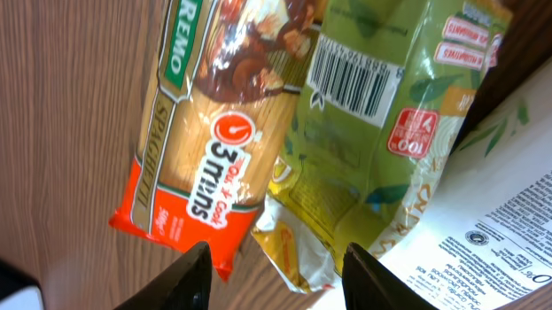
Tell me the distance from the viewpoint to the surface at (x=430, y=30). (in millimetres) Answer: 85 millimetres
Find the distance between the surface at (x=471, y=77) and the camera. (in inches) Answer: 3.8 inches
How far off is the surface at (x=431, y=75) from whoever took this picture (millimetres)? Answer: 90 millimetres
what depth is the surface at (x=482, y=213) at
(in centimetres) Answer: 11.8 centimetres
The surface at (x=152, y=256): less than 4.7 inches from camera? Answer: No
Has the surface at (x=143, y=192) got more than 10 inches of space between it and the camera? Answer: No
